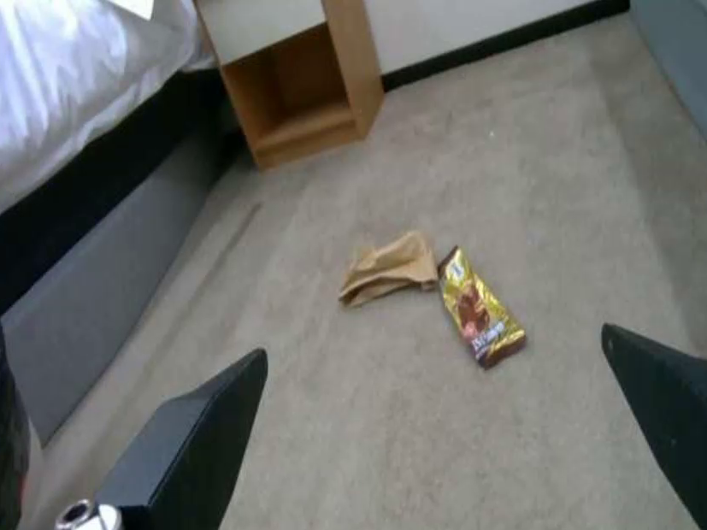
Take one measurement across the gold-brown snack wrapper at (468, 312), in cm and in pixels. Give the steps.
Physical size ≈ 6.8 cm
Edge pixels: (455, 323), (492, 294)
Apparent size = sqrt((492 - 455)^2 + (323 - 294)^2) = 47 px
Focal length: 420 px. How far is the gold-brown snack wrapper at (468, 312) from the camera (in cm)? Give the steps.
Depth = focal length * physical size / apparent size = 420 * 6.8 / 47 = 60.8 cm
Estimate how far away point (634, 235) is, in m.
0.67
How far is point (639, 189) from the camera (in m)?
0.74
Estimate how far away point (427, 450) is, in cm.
54.1
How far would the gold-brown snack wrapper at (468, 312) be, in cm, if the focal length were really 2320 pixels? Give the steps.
Depth = focal length * physical size / apparent size = 2320 * 6.8 / 47 = 335.7 cm
